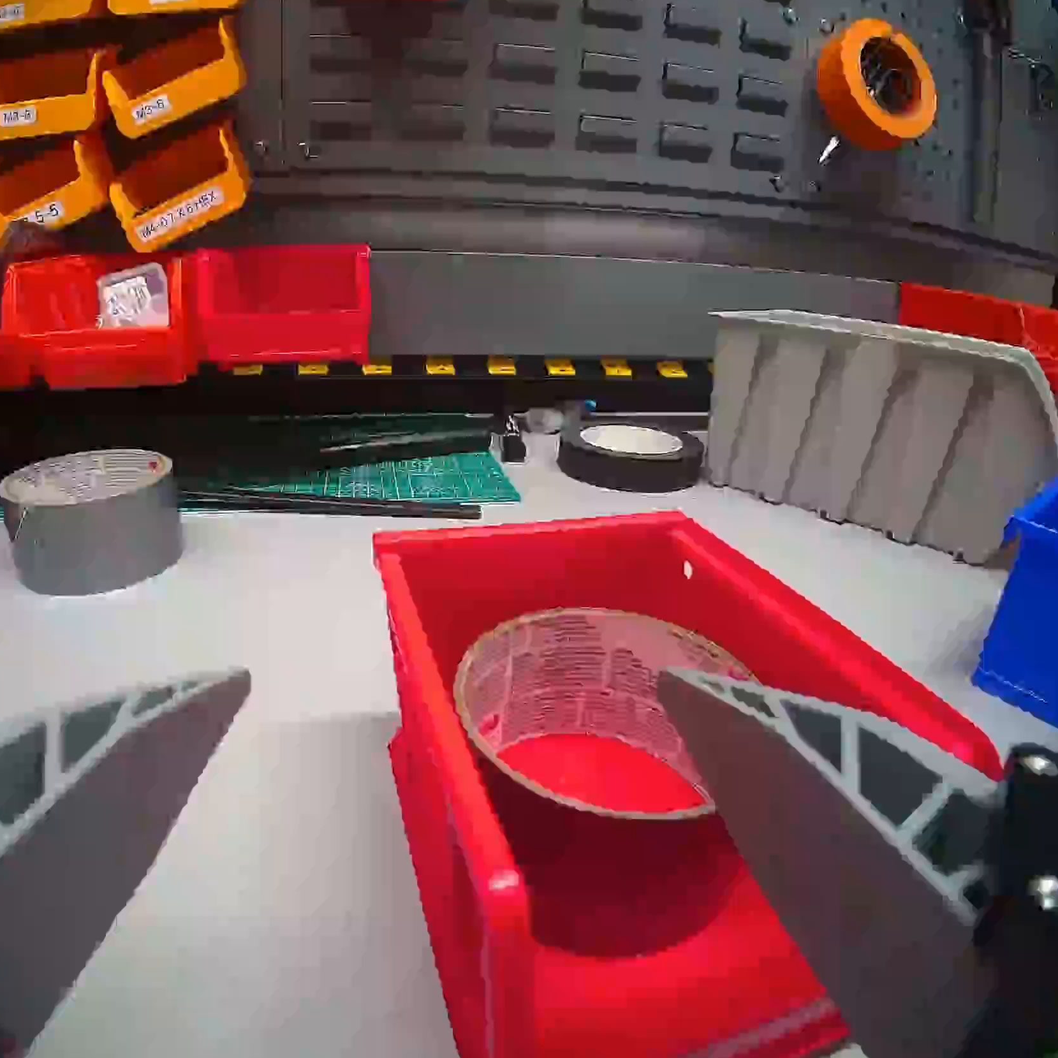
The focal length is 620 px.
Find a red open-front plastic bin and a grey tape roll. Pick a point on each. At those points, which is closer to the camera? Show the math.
Red open-front plastic bin: at (625, 979), depth ≈ 13.2 cm
Grey tape roll: at (92, 518), depth ≈ 28.2 cm
Compare the depths: 13.2 < 28.2
Closer to the camera: red open-front plastic bin
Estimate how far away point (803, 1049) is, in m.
0.103
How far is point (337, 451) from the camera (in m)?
0.467
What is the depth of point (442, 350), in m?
0.517
